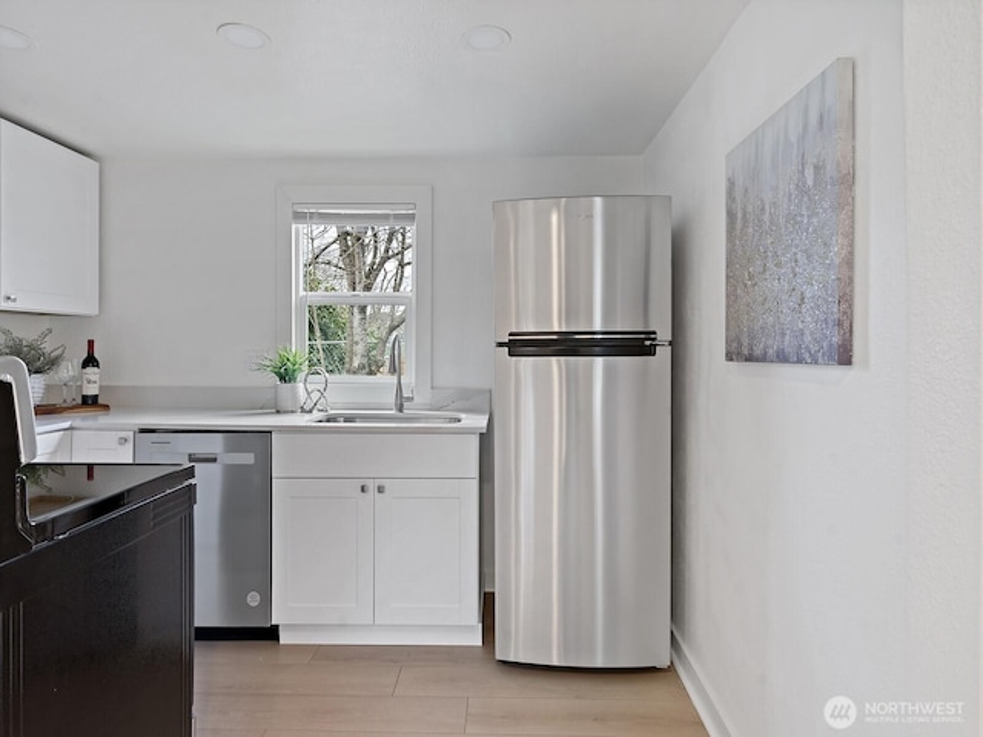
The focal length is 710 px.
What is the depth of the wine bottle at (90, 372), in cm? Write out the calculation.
Edges: (90, 338), (90, 405)
Actual size ≈ 33.3 cm
Size in pixels = 405 - 338 = 67 px
Distance from the camera = focal length · actual size / size in pixels = 710 · 33.3 / 67 = 352.9 cm
